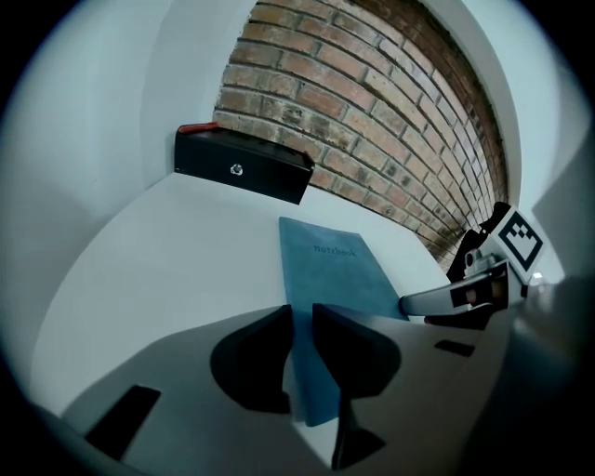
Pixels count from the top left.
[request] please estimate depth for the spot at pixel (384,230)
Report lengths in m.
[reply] 0.367 m
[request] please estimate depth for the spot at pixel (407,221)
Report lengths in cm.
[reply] 50.6 cm
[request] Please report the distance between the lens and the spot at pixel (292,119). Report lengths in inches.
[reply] 10.6 in
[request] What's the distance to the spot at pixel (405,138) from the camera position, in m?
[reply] 0.300 m
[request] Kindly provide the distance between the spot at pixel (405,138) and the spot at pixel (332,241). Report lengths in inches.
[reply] 16.0 in
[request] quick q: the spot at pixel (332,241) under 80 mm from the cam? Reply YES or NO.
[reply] NO
